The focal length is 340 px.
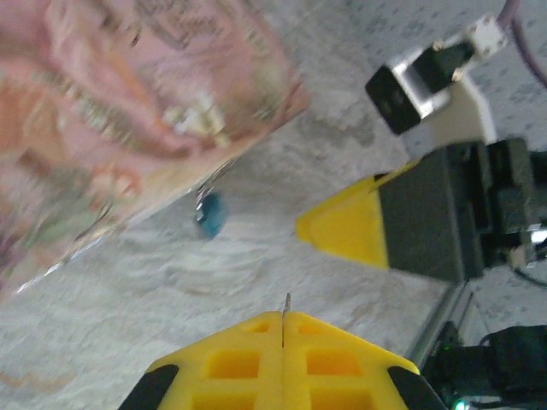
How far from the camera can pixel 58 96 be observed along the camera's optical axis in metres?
0.119

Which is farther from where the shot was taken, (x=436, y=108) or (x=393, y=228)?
(x=436, y=108)

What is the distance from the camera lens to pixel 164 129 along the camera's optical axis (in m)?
0.151

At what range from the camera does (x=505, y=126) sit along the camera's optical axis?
656 millimetres

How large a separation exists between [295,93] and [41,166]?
183 millimetres

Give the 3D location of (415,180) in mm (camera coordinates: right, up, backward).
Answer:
(60, 11, -146)

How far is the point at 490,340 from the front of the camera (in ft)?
1.457

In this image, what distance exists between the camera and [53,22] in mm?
128

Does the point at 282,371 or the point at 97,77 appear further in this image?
the point at 97,77

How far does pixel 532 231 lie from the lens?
0.148 m

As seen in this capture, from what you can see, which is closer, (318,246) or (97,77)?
(97,77)

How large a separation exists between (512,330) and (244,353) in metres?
0.490

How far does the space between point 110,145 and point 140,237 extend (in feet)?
0.331

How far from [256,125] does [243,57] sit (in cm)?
5.0

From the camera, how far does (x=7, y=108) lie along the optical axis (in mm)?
106

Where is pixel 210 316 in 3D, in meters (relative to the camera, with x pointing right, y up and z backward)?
(-0.047, -0.078, -0.235)

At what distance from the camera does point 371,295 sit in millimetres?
407

